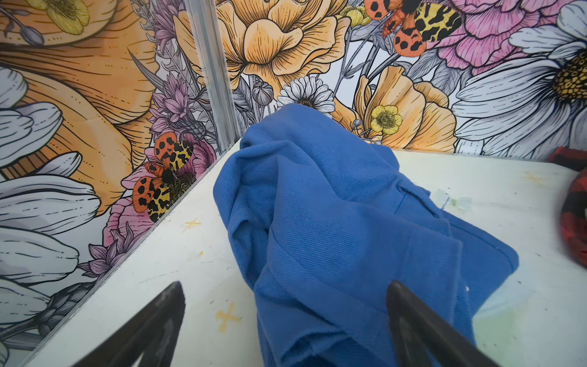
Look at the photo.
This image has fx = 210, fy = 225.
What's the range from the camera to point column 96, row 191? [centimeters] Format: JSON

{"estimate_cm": 26.5}

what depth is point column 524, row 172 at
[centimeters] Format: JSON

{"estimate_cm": 32.6}

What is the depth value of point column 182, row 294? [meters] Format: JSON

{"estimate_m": 0.096}

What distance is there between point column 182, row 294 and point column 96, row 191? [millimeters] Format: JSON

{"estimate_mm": 262}

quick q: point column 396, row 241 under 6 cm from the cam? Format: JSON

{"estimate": false}

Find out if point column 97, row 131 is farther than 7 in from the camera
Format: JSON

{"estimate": true}

